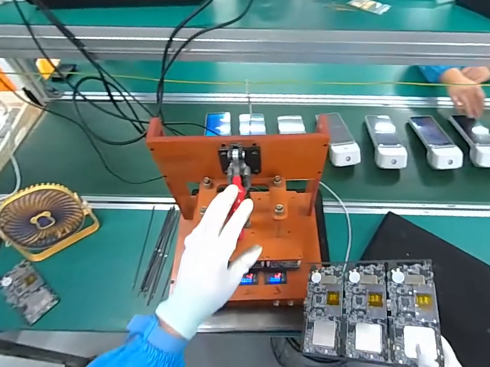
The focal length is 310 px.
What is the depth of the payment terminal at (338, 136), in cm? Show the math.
Opposite edges: (330, 113), (348, 166)
Physical size: about 17.4 cm
Size in pixels = sqrt((348 - 330)^2 + (166 - 113)^2) = 56 px
Depth = focal length * physical size / size in pixels = 310 * 17.4 / 56 = 96.3 cm
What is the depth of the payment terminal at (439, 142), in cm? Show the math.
Opposite edges: (424, 115), (451, 169)
Physical size: about 19.0 cm
Size in pixels = sqrt((451 - 424)^2 + (169 - 115)^2) = 60 px
Depth = focal length * physical size / size in pixels = 310 * 19.0 / 60 = 98.2 cm
